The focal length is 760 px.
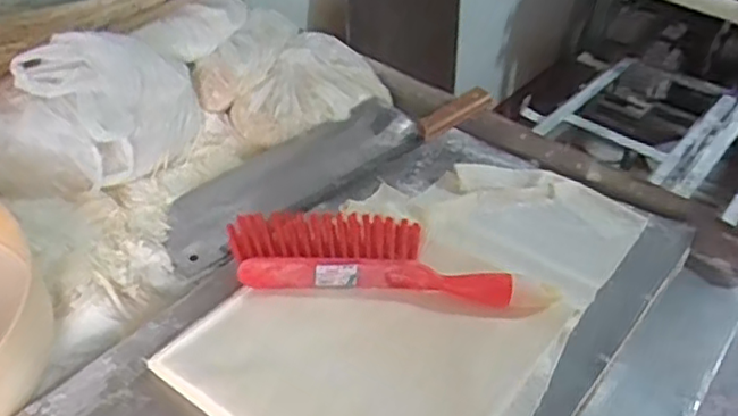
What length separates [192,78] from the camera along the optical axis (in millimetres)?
937

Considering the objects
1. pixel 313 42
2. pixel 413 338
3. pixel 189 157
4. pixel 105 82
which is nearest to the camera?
pixel 413 338

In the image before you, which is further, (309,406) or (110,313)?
(110,313)

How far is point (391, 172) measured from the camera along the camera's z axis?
0.925m

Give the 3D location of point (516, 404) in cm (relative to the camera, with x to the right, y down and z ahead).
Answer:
(13.1, 17.5, 67.6)

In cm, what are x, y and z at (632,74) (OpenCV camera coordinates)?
(92.8, -46.9, 266.4)

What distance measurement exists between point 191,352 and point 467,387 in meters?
0.243

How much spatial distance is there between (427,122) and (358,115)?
89 mm

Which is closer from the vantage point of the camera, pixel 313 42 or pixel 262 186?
pixel 262 186

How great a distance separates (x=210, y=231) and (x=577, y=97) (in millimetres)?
1911

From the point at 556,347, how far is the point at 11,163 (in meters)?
0.575

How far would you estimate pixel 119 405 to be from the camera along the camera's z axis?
0.628 metres

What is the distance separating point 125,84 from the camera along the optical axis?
0.813 m

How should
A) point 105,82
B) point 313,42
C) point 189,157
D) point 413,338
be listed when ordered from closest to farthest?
point 413,338 < point 105,82 < point 189,157 < point 313,42

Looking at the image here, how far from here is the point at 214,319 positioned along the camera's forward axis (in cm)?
66.4

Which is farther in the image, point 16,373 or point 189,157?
point 189,157

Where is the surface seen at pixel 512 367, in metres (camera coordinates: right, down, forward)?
(0.133, 0.147, 0.700)

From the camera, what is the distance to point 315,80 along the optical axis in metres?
0.968

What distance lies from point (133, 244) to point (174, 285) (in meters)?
0.062

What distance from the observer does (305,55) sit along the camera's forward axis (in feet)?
3.200

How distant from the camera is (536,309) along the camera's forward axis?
0.739 meters

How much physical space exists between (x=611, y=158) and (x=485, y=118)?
183.9 centimetres

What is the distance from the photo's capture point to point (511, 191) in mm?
941
